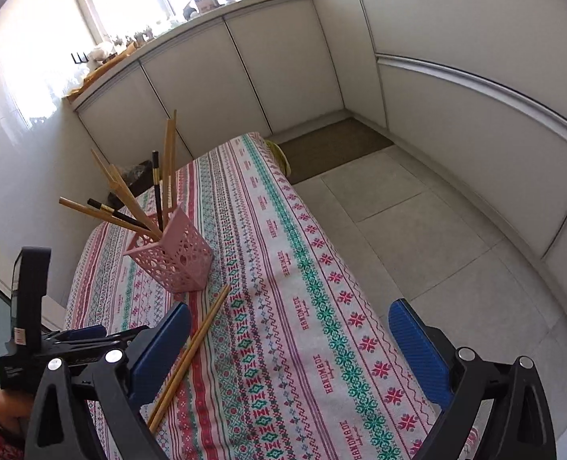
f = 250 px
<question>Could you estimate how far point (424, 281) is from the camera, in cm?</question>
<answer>53.0cm</answer>
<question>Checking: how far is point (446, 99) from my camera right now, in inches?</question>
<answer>18.9in</answer>
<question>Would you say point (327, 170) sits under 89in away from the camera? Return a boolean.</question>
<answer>true</answer>
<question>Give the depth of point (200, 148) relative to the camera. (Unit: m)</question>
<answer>1.118m</answer>
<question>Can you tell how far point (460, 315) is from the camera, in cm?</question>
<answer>43.3cm</answer>
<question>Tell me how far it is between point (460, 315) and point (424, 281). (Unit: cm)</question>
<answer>13.3cm</answer>
